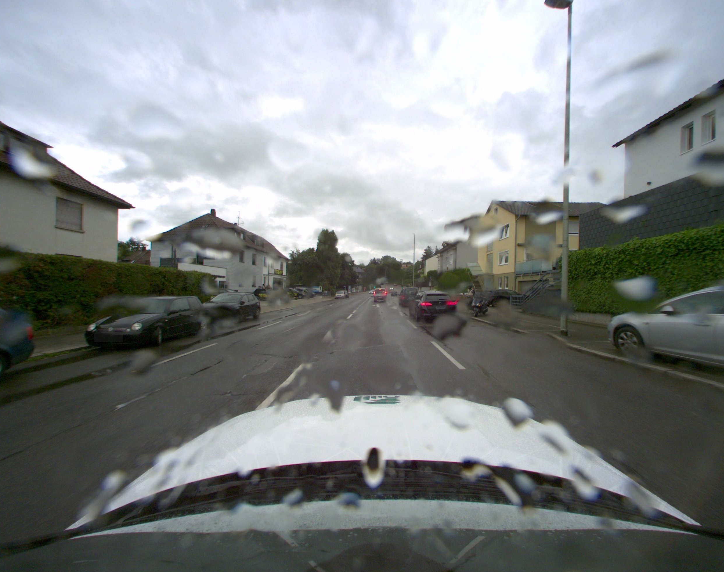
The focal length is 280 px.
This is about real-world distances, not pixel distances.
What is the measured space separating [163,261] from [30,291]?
77.4 ft

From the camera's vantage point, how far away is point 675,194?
8354 millimetres

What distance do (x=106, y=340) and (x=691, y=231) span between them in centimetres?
1594

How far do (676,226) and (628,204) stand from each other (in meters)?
2.12

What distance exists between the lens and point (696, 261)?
716cm

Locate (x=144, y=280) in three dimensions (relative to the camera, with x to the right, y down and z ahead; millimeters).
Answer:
(-9318, -239, 12446)

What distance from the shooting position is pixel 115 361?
24.5 feet

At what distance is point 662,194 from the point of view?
880 centimetres

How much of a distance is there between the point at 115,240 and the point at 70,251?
2.75 meters

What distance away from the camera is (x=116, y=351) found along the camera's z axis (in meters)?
7.62

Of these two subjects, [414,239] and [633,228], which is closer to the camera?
[633,228]

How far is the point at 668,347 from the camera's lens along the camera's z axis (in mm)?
4842

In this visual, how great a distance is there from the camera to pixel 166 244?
31.5 m

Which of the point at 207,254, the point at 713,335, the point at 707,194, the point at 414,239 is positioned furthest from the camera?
the point at 414,239

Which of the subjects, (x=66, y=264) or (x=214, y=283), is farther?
(x=214, y=283)

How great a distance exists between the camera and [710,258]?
22.5 ft

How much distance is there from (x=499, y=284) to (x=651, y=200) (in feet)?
74.7

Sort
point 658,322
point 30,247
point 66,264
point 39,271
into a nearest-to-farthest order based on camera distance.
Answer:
point 658,322, point 39,271, point 66,264, point 30,247

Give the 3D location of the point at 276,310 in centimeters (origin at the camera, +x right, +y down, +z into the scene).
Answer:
(-662, 191, 2222)

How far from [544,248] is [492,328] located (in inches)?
861

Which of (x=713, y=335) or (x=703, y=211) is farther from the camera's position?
(x=703, y=211)

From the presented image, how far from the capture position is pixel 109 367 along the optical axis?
754 centimetres

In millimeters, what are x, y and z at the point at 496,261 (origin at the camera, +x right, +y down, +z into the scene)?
(15460, -2788, 31649)
